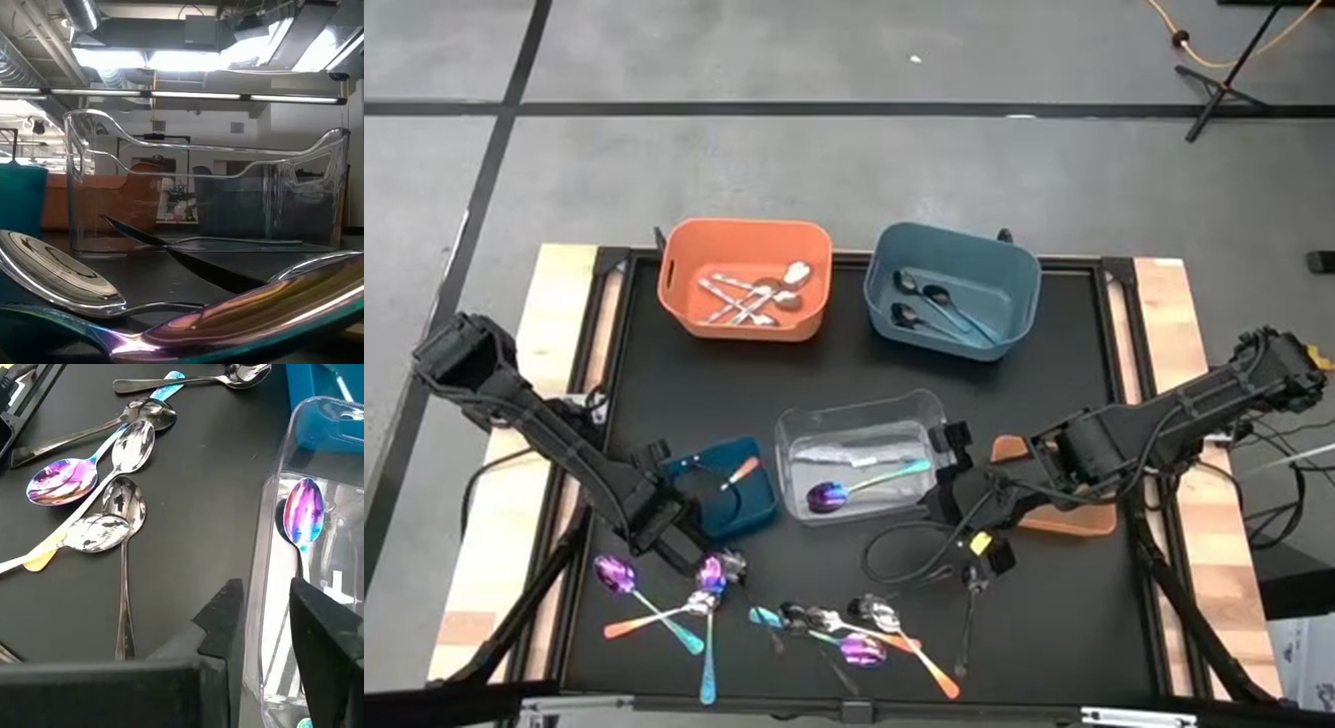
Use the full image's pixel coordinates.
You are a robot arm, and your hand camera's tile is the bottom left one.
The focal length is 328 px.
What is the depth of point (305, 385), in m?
0.332
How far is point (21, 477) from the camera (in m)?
0.295
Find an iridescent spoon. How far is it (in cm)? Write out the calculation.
Position in the image: (302, 511)
Opposite edges: (283, 523), (320, 532)
Size in the image = sqrt((320 - 283)**2 + (532 - 523)**2) = 38 px
Physical size ~ 3.7 cm
Distance from the camera = focal length * physical size / size in the image = 328 * 3.7 / 38 = 31.9 cm
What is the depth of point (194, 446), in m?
0.337
